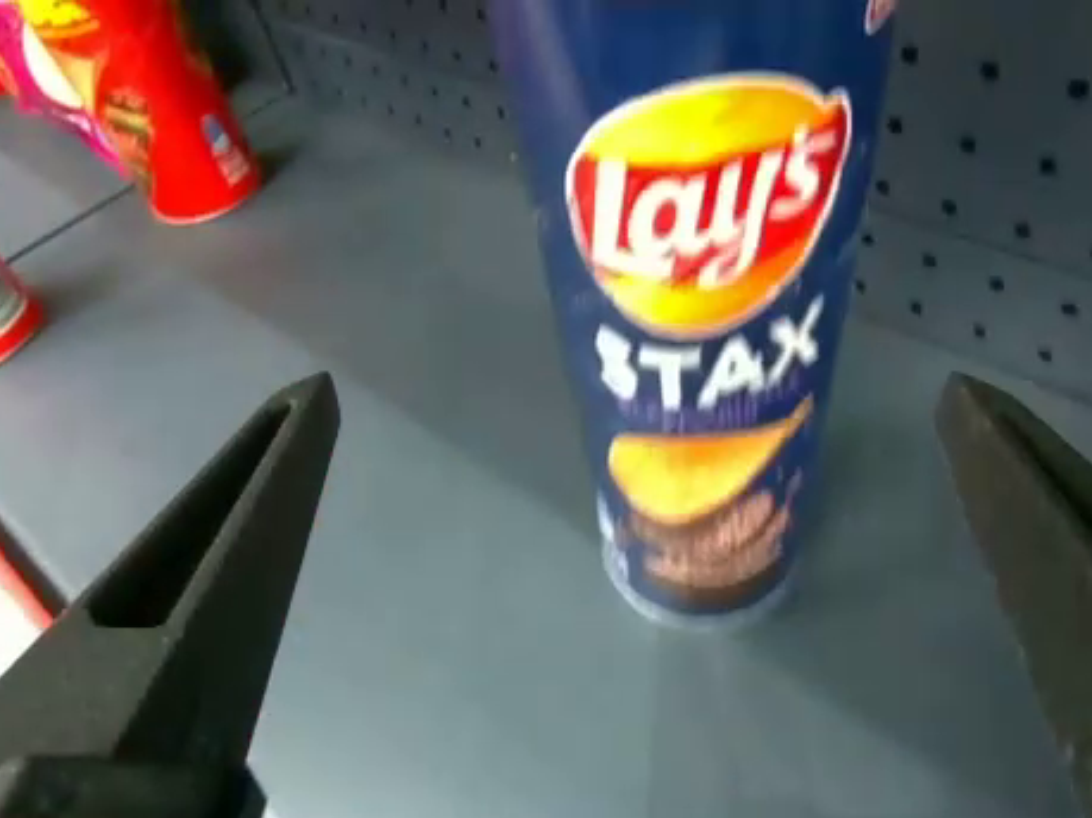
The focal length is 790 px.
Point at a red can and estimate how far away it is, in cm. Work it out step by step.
Location: (117, 43)
Endpoints: (97, 123), (201, 55)
Apparent size = √((201 − 97)² + (123 − 55)²) = 124 px
Actual size ≈ 6.0 cm
Depth = focal length × actual size ÷ apparent size = 790 × 6.0 ÷ 124 = 38.2 cm
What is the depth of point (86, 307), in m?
0.394
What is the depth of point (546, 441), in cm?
31.0
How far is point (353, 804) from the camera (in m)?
0.229
